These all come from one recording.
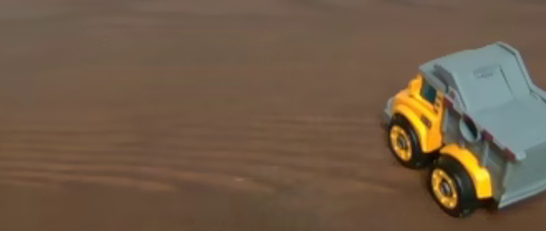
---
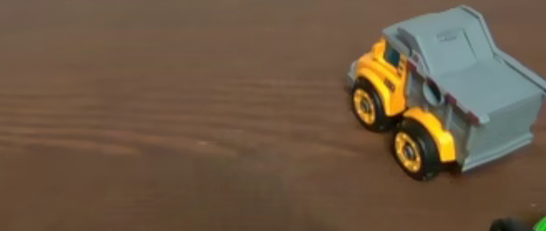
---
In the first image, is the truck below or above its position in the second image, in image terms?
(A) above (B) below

B

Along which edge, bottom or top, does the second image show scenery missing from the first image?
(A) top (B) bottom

B

